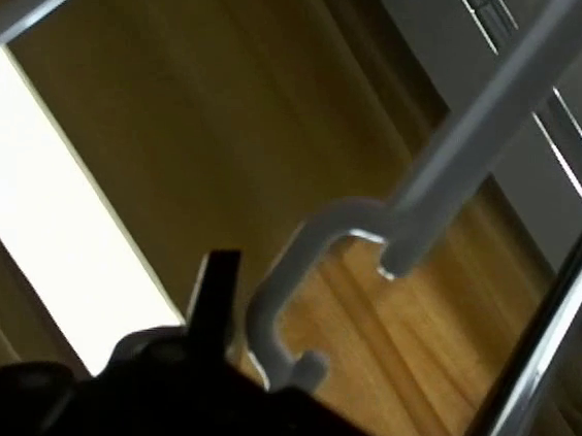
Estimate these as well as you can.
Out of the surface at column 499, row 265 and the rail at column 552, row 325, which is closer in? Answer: rail at column 552, row 325
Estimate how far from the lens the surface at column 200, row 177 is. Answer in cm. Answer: 134.9
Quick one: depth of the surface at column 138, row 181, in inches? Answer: 50.7
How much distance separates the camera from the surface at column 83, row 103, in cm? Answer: 128.8
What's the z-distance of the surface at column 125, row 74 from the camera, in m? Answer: 1.343
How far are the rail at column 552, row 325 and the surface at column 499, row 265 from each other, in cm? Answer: 136.0
